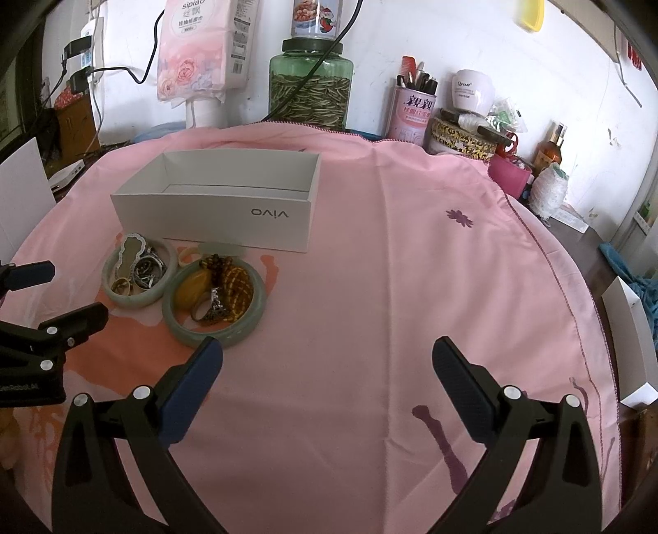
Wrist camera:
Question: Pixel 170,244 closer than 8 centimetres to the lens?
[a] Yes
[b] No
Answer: b

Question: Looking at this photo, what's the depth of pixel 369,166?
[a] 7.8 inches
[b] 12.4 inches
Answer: b

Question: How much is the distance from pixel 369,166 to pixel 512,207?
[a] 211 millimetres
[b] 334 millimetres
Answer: a

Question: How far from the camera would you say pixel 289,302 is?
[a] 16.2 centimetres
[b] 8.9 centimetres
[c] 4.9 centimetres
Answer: a

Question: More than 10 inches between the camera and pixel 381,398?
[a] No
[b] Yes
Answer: a

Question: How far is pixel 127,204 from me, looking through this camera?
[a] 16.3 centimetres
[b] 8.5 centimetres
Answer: a

